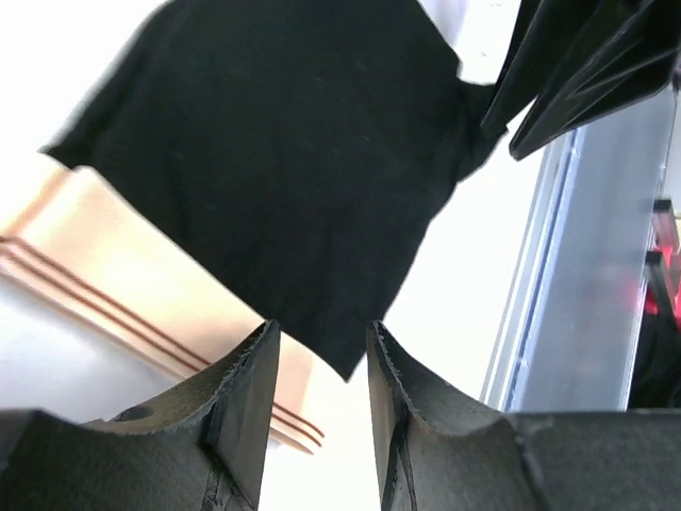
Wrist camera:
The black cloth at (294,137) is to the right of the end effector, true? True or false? false
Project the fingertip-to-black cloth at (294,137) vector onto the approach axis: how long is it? roughly 3.3 inches
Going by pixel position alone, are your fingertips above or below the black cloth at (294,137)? below
